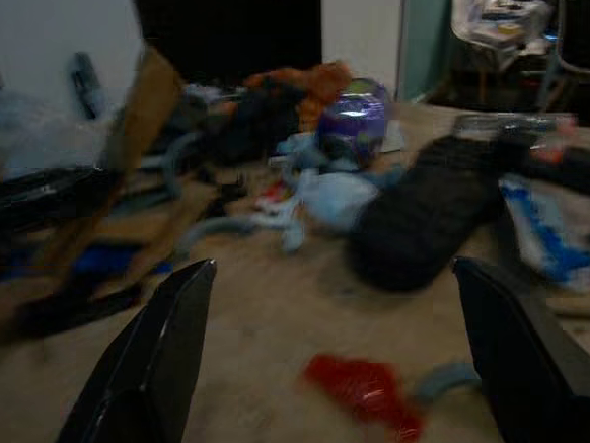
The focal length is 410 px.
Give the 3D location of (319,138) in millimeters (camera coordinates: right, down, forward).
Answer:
(25, -86, 426)

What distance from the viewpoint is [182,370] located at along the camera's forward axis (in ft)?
0.278

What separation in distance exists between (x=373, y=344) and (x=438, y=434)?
60 mm

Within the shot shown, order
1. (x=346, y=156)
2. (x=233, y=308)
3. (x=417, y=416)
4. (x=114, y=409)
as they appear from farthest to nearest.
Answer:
(x=346, y=156) > (x=233, y=308) > (x=417, y=416) > (x=114, y=409)

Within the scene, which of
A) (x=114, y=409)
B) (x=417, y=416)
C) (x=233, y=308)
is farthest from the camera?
(x=233, y=308)

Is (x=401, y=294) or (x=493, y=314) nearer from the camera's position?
(x=493, y=314)

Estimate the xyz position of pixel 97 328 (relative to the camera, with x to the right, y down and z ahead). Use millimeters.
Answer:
(-125, 68, 266)

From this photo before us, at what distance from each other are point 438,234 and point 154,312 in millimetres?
241

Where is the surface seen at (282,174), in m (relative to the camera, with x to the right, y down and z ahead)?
(-0.013, -0.047, 0.418)

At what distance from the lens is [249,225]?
35.2 centimetres

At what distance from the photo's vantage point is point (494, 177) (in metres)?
0.337

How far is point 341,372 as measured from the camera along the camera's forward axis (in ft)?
0.742

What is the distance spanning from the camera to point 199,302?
3.86 inches

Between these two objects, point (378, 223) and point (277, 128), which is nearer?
point (378, 223)

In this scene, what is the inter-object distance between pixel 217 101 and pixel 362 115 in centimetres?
16.3

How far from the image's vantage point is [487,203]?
1.053ft

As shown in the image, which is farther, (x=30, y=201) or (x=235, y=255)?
(x=235, y=255)

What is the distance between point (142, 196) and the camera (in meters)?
0.399

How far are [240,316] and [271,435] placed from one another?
3.25 inches

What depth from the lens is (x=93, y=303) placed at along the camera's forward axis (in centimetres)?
28.2

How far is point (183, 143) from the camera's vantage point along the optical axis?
42.8 centimetres

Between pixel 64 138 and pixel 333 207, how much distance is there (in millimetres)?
309

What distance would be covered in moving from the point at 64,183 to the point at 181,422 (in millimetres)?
188
